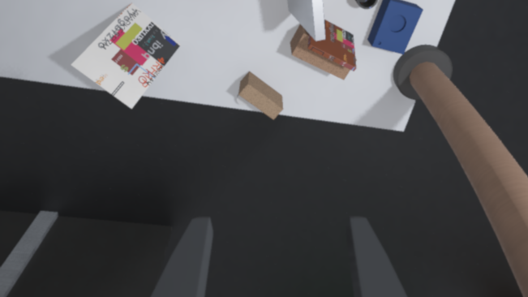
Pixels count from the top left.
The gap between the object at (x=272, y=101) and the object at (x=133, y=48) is 10.5 cm.
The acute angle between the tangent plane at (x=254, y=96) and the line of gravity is 90°.
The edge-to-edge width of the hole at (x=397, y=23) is 2.6 cm.
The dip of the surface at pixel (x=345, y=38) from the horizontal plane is 75°.
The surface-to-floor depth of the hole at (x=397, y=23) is 0.5 cm.
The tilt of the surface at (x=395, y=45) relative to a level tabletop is 0°.
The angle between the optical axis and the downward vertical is 35°.
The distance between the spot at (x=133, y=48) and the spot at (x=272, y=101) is 20.9 cm.
